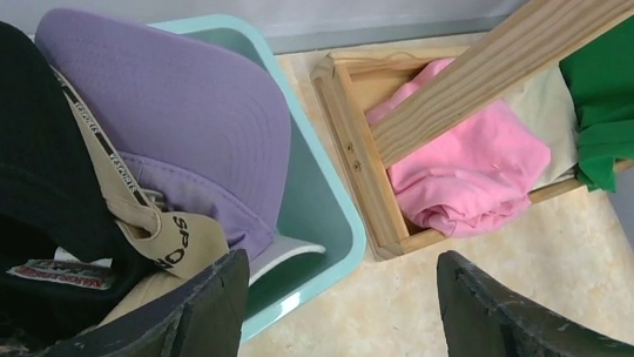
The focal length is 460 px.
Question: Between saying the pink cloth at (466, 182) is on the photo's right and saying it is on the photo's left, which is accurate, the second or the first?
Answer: The first

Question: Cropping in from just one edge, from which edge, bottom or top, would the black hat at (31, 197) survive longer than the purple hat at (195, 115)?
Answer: Top

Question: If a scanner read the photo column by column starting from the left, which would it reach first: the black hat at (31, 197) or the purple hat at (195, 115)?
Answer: The black hat

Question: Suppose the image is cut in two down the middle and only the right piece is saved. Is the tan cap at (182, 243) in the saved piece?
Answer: No

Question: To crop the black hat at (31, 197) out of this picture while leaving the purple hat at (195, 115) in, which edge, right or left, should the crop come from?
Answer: Left

